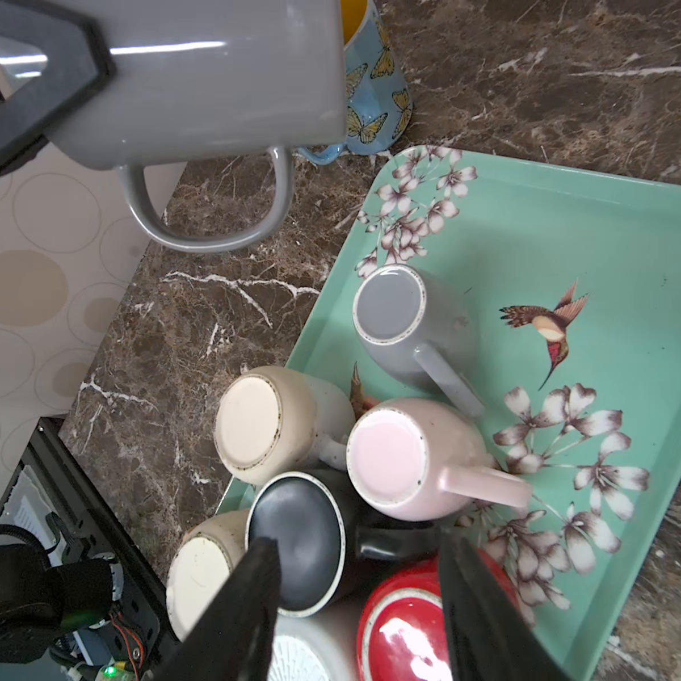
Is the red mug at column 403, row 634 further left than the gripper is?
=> No
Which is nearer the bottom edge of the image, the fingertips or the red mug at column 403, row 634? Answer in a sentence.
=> The red mug at column 403, row 634 is closer to the bottom edge than the fingertips.
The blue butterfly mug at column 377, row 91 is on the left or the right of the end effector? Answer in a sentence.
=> To center on the blue butterfly mug at column 377, row 91, the arm must translate right.
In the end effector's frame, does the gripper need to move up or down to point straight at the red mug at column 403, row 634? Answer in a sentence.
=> In the end effector's frame, the vertical direction toward the red mug at column 403, row 634 is down.
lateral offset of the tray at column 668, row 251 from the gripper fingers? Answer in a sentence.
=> Measured left/right from the fingertips, the tray at column 668, row 251 sits 219 mm right.
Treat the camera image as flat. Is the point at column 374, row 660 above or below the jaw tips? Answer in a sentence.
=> In the camera image, the point at column 374, row 660 is below the jaw tips.
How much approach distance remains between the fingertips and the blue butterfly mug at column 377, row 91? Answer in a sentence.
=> The approach depth from the fingertips to the blue butterfly mug at column 377, row 91 is about 349 mm.
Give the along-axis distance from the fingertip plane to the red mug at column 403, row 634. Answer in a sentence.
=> In the gripper's forward direction, the gap from the tips to the red mug at column 403, row 634 measures 58 mm.
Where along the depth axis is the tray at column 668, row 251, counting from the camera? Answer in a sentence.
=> The camera is separated from the tray at column 668, row 251 by 271 mm.
